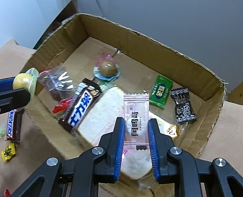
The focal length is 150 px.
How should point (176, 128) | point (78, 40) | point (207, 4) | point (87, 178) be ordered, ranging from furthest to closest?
1. point (207, 4)
2. point (78, 40)
3. point (176, 128)
4. point (87, 178)

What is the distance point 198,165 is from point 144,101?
0.07m

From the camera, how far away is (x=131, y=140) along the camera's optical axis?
0.404 feet

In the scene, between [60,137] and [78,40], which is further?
[78,40]

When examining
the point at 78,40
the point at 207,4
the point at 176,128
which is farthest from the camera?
the point at 207,4

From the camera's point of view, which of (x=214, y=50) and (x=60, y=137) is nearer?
(x=60, y=137)

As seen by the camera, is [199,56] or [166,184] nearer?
[166,184]

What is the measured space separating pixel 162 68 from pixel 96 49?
121 millimetres

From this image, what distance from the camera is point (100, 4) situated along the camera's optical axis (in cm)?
57.5

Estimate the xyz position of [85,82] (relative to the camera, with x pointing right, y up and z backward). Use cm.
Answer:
(-5.4, 2.3, -21.8)

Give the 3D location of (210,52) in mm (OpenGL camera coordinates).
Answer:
(416, 212, -585)

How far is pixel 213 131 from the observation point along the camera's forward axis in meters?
0.19

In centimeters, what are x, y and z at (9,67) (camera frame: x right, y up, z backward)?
(-28.8, 6.9, -29.2)

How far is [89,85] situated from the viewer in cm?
21.5

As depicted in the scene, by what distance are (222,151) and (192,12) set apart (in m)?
0.49

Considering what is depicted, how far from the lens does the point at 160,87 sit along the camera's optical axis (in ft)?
0.67

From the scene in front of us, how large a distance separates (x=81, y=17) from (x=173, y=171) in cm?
25.2

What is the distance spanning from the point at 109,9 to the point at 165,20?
259 millimetres

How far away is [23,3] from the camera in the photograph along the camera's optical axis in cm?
34.4

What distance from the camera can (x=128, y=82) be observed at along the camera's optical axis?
0.737ft

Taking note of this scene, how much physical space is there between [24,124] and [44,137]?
5.6 centimetres

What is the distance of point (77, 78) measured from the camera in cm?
23.8

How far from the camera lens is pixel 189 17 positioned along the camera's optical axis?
46.7 centimetres
